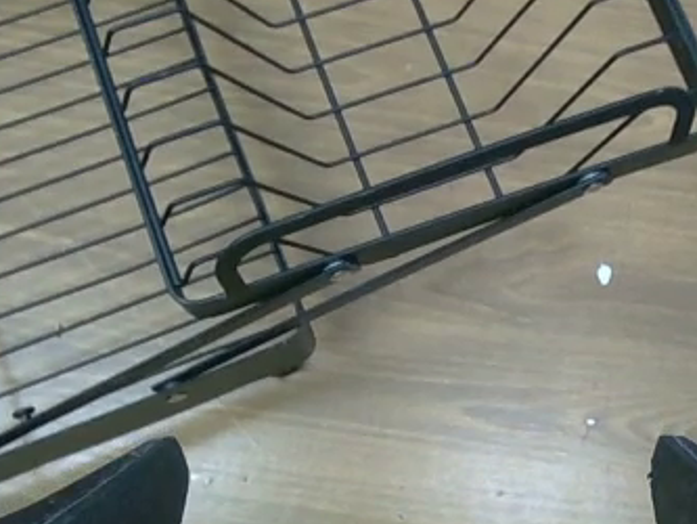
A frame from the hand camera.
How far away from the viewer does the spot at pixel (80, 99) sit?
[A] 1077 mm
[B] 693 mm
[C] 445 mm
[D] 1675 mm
C

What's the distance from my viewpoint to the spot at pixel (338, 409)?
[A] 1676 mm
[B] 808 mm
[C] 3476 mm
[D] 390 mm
D

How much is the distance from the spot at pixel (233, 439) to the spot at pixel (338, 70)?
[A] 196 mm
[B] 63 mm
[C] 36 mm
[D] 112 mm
A

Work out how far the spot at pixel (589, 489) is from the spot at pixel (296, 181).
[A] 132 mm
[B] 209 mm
B

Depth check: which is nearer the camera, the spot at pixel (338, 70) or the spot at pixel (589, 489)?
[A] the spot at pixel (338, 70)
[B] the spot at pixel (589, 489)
B

